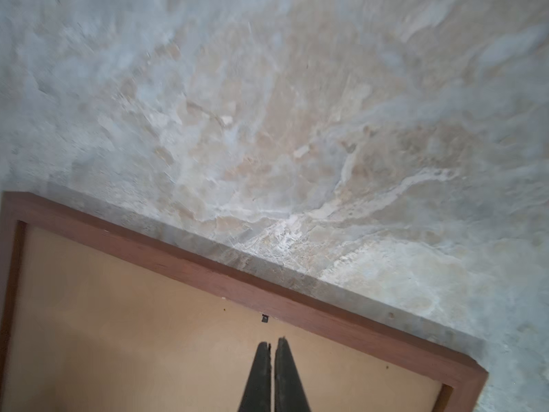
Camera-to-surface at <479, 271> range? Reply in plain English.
The surface at <479, 271> appears at a camera distance of 14 cm.

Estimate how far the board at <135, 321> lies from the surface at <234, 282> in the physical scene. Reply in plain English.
The Euclidean distance from the surface at <234, 282> to the board at <135, 321> measures 9 cm.

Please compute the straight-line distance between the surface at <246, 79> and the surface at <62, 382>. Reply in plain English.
From the surface at <246, 79> to the surface at <62, 382> it is 27 cm.

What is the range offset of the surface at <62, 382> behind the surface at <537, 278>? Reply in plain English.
From the viewpoint, the surface at <62, 382> is farther than the surface at <537, 278> by approximately 4 cm.

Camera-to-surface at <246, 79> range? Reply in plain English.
The estimated depth of the surface at <246, 79> from the camera is 16 cm.

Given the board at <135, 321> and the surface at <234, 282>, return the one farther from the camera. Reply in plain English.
Of the board at <135, 321> and the surface at <234, 282>, the one farther from the camera is the board at <135, 321>.

